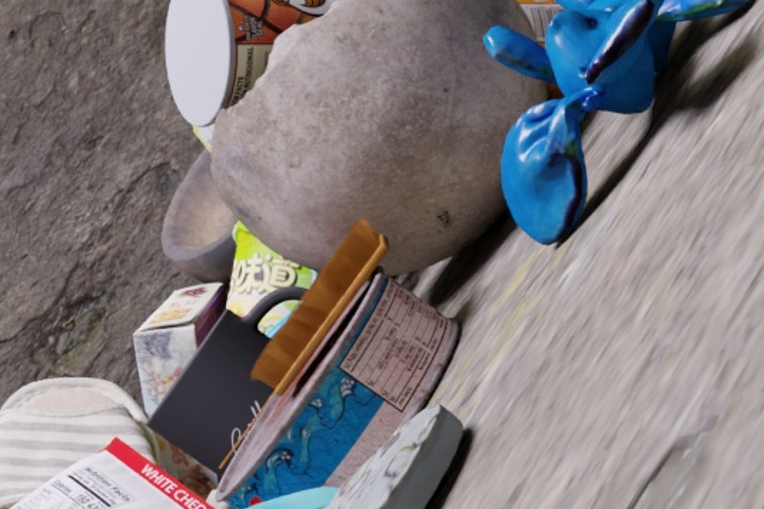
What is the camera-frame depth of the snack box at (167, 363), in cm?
87.8
